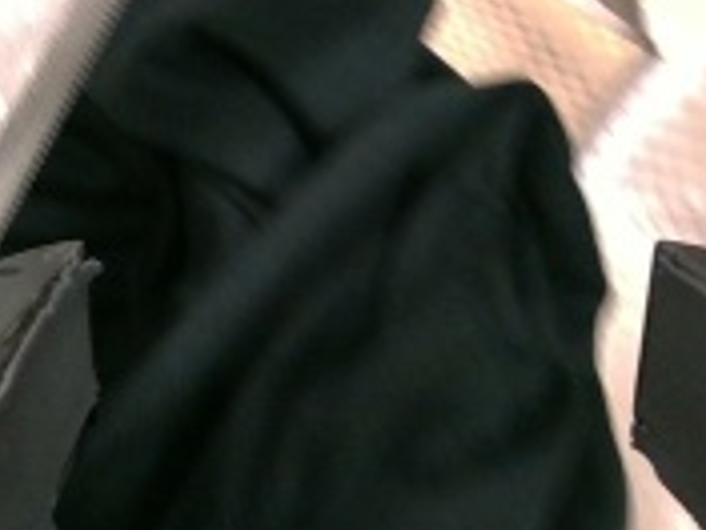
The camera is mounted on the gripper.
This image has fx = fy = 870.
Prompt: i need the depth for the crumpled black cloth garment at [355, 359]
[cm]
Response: 22.1 cm

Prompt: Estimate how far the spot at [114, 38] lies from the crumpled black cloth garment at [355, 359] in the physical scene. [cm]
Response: 10.9 cm

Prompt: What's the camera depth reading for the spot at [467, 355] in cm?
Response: 23.1 cm

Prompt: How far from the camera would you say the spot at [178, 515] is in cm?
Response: 19.2 cm

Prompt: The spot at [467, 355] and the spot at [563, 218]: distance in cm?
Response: 5.3 cm

